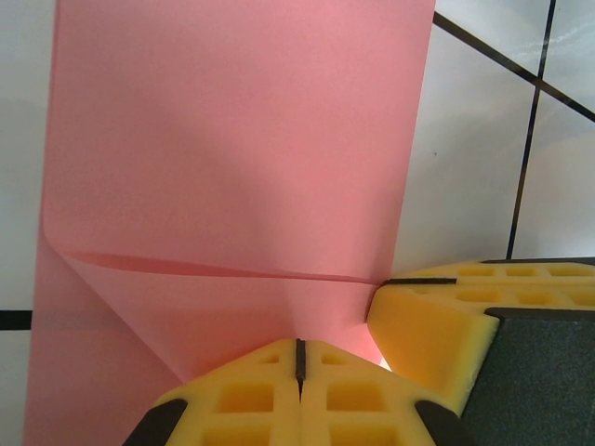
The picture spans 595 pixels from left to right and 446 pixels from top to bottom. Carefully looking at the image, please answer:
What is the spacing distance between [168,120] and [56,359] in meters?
0.056

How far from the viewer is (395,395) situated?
66mm

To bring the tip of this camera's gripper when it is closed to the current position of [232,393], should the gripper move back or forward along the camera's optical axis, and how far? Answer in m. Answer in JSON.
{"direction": "back", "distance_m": 0.022}

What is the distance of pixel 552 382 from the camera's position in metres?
0.075

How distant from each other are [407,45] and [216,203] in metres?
0.079

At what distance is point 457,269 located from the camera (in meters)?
0.119

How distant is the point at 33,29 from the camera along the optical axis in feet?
0.224

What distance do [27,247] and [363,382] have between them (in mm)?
71

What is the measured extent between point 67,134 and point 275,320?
0.215 ft

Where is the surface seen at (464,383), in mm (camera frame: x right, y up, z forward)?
(38, -36, 82)

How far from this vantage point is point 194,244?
0.087 metres

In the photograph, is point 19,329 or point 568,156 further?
point 568,156

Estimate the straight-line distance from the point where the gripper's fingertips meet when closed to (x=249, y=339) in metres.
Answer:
0.015

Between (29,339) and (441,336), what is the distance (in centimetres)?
8.9

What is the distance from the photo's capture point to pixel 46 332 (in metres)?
0.074

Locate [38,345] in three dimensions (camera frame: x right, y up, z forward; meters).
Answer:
(-0.052, -0.024, 0.074)

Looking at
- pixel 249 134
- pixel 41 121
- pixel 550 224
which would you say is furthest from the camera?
pixel 550 224

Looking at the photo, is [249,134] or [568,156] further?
[568,156]

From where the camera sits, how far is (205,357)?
0.301 ft

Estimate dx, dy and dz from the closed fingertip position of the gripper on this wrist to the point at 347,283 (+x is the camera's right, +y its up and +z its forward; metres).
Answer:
(0.014, 0.016, 0.018)

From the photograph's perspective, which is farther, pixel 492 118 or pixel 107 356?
pixel 492 118

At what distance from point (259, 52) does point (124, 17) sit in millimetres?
31

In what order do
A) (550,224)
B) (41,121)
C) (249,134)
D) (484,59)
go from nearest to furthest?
(41,121)
(249,134)
(484,59)
(550,224)

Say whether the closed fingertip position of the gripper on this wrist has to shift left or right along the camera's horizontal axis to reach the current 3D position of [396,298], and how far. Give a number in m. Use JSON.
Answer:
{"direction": "right", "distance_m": 0.027}

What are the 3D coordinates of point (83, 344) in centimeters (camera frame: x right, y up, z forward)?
(-4.5, -2.5, 7.7)

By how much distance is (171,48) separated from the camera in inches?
3.16

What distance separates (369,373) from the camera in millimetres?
73
